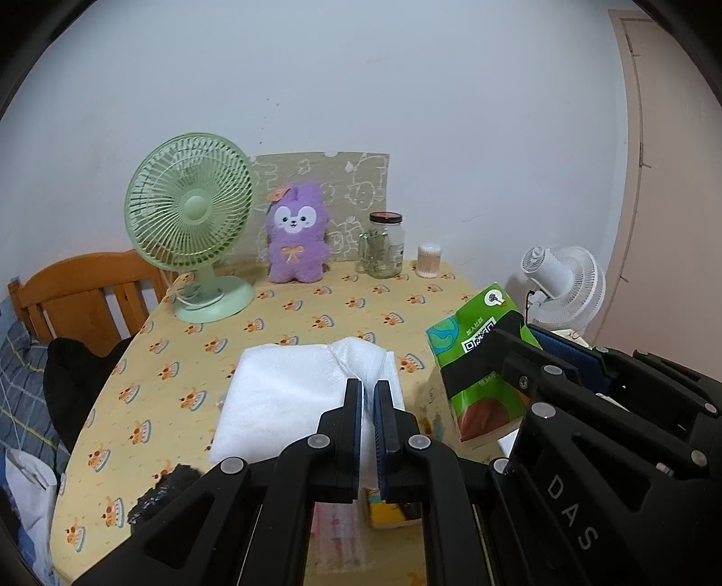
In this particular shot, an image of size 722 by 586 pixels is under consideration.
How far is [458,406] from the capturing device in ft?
0.431

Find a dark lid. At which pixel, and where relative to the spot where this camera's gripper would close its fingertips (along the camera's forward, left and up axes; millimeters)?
(386, 218), offset (423, -45, 235)

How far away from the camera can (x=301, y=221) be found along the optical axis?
1.792 ft

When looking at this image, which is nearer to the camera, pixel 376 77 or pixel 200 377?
pixel 200 377

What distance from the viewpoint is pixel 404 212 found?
0.666m

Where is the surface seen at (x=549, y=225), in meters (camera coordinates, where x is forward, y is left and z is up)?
(0.758, -0.629, 0.303)

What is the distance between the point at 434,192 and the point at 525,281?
47.5 centimetres

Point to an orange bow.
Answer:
[293, 252]

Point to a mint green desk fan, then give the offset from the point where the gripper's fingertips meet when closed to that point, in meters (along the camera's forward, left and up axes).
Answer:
[192, 226], offset (0.195, 0.244, 0.161)

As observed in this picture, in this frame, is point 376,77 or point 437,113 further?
point 437,113

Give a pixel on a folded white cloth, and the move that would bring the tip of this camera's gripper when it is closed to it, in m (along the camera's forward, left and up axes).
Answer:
(289,392), offset (-0.004, 0.036, -0.003)

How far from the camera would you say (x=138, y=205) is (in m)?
0.268

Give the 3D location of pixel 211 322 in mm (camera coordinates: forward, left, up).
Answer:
(445, 273, -14)

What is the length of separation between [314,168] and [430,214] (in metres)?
0.315

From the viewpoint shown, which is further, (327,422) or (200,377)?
(200,377)

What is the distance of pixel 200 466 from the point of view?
0.710 feet

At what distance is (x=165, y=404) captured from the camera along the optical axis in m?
0.276

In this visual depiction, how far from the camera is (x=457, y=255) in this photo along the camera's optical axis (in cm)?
75.4

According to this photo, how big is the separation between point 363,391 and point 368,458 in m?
0.030

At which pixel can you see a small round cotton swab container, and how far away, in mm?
(429,262), 619 mm

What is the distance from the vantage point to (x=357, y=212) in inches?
25.41

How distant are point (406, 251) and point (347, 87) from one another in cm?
45.2

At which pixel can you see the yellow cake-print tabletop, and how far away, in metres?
[289,316], 0.471 metres
